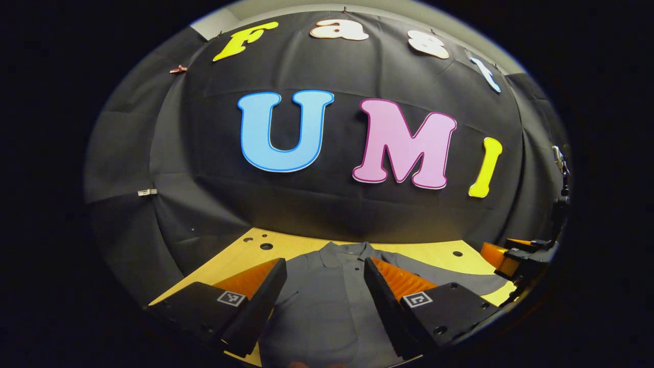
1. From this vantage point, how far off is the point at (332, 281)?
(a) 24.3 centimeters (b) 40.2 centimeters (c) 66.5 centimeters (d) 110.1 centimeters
b
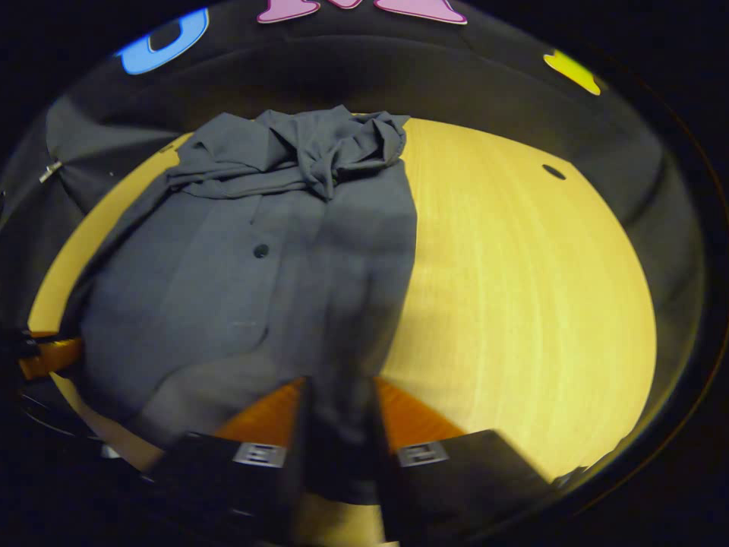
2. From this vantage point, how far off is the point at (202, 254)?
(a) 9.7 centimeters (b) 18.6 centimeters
b
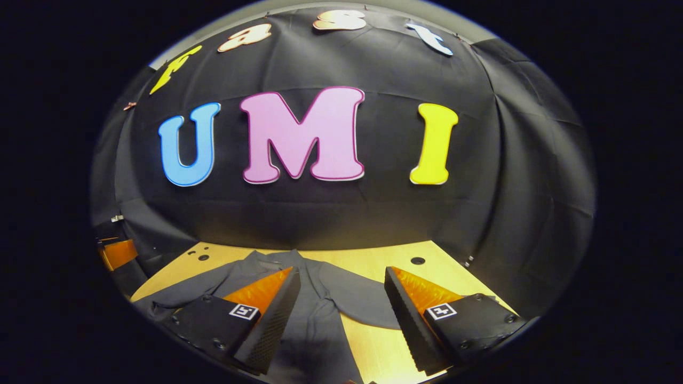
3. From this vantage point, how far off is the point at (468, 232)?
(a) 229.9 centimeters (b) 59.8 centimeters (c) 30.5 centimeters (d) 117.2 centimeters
b
